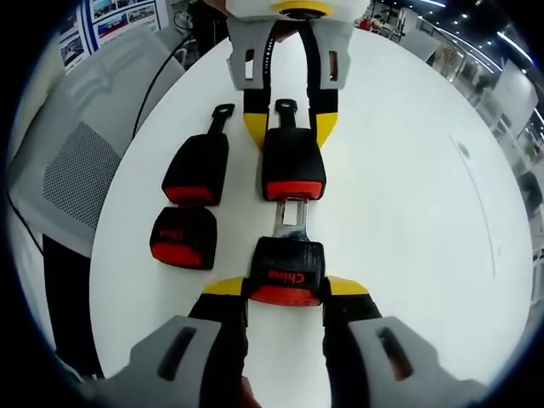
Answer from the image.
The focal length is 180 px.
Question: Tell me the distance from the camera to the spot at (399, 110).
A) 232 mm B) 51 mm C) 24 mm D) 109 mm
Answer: A

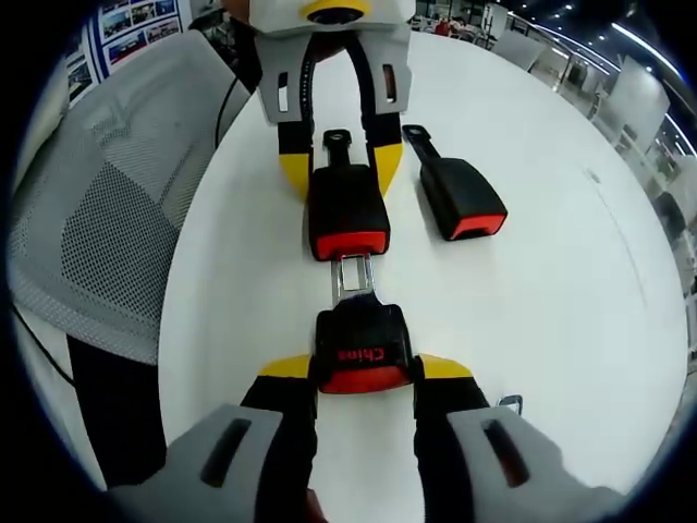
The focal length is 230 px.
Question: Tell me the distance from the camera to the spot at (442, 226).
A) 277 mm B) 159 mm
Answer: B

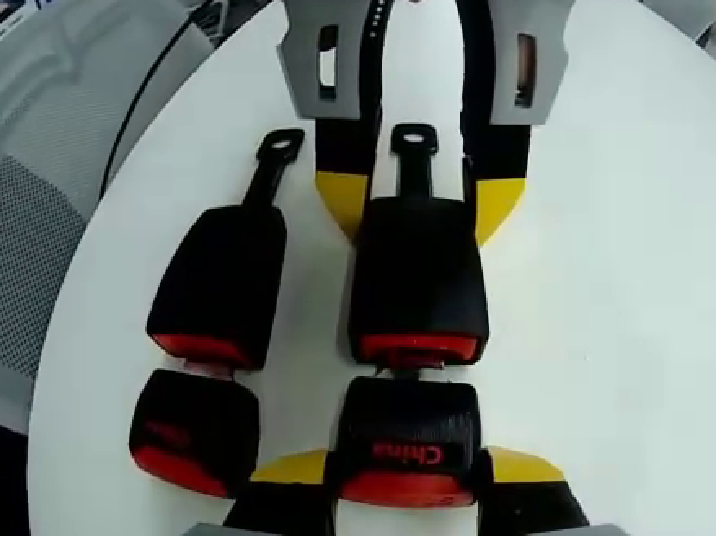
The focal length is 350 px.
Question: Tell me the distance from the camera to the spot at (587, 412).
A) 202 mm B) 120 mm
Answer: B

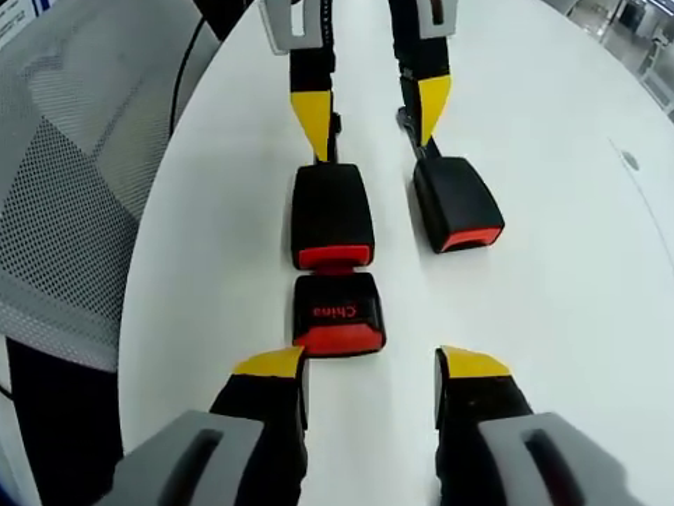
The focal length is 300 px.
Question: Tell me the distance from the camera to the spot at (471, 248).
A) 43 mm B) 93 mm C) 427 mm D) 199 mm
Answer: D

